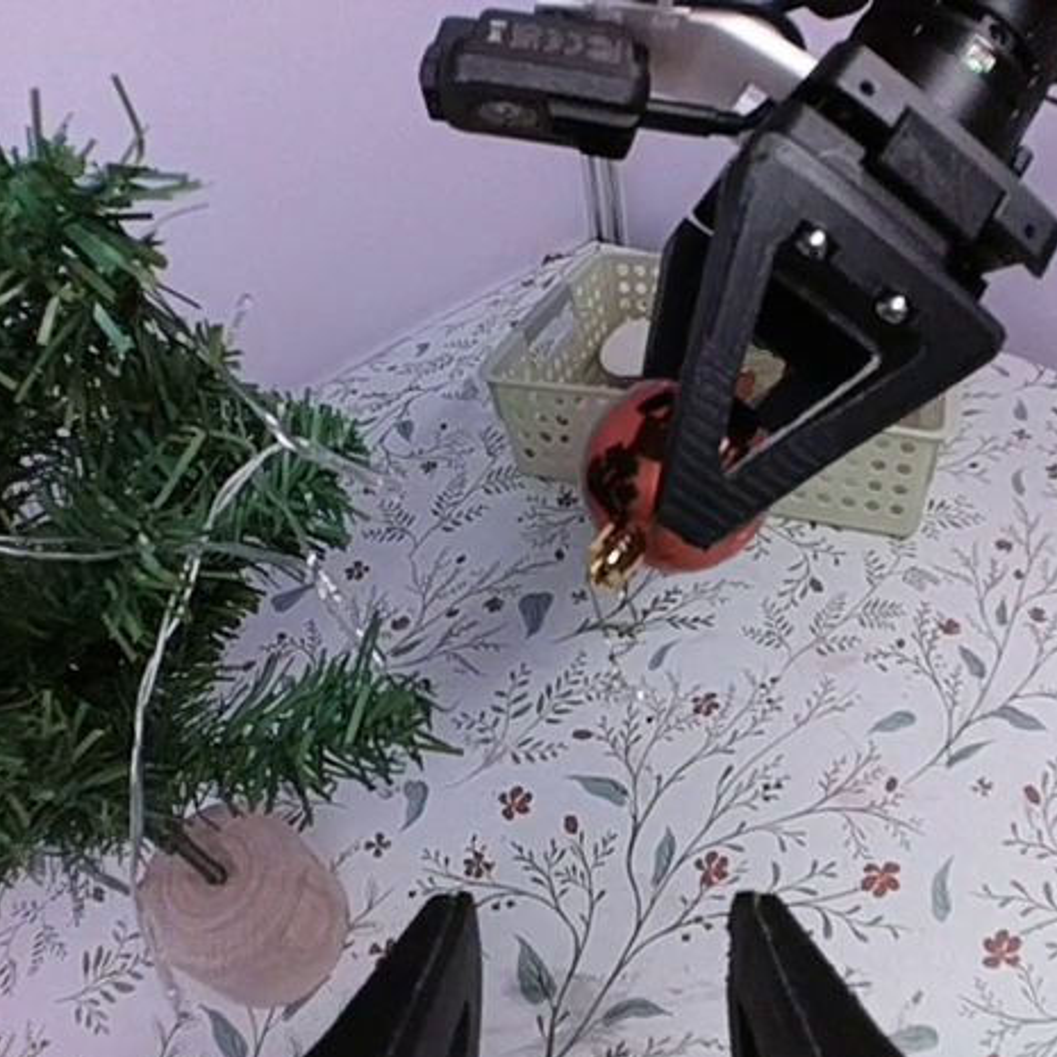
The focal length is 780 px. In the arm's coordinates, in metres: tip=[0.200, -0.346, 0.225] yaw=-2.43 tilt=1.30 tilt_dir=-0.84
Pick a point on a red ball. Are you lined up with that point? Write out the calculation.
Red ball: pixel (633, 433)
Where the gripper would land if lowered straight down: below the image
Offset right in the image ≈ 0.007 m
Offset up in the image ≈ 0.112 m
Image right, in the arm's axes = (cos(yaw), sin(yaw)) = (cos(-2.43), sin(-2.43)) = (-0.757, -0.653)
Image up, in the arm's axes = (-sin(yaw), cos(yaw)) = (0.653, -0.757)
Move = offset right × image right + offset up × image up = 0.007 × (-0.757, -0.653) + 0.112 × (0.653, -0.757) = (0.068, -0.089) m
Target = tip + move = (0.200, -0.346) + (0.068, -0.089) = (0.268, -0.435) m
Distance to move = √(0.068² + (-0.089)²) = 0.112 m
Lined up (within 0.02 m)? 0.112 ≥ 0.02, so no
